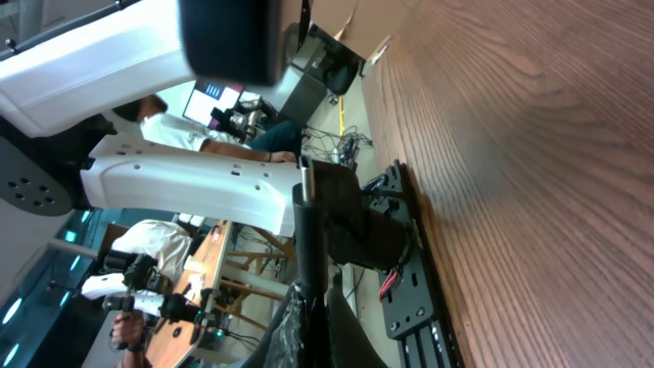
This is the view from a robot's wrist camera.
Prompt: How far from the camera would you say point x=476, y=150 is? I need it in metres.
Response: 0.393 m

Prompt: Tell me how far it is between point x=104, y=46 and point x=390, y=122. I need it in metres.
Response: 0.479 m

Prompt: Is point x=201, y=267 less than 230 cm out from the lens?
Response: Yes

